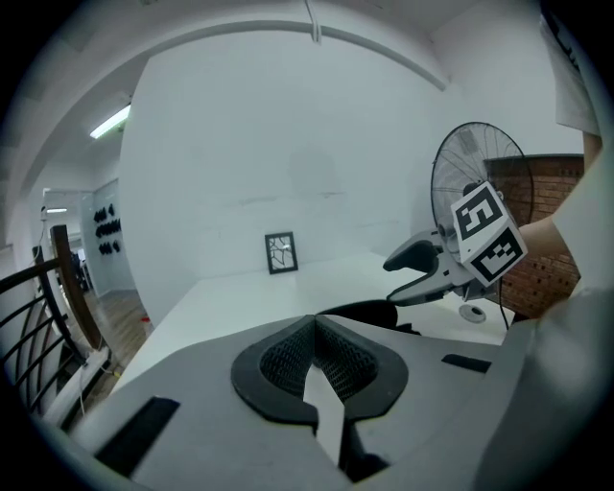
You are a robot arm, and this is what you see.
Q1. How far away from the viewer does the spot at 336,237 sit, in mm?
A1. 623 mm

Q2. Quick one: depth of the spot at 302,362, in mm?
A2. 83 mm

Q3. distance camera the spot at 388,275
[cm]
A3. 43.3 cm

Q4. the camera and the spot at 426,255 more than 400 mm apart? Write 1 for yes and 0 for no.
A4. 0

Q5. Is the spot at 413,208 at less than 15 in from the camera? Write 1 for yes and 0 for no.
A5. 0

